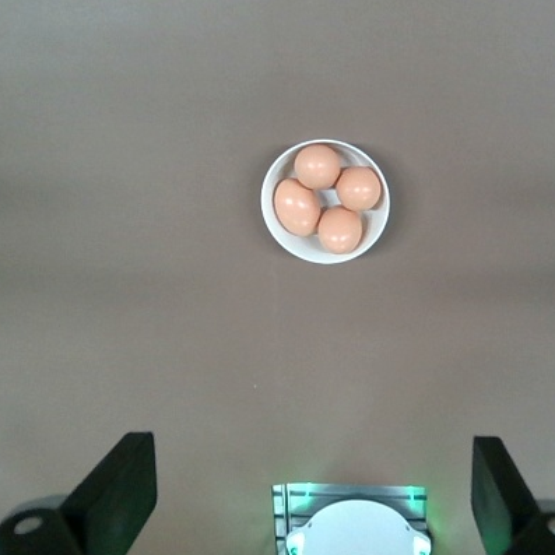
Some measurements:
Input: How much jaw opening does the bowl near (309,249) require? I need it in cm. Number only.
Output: 12.0
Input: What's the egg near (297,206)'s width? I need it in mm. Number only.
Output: 42
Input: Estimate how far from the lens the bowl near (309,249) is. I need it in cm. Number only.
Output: 52.3
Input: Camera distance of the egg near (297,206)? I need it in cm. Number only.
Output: 50.5
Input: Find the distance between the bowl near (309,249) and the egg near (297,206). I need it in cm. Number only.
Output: 4.5
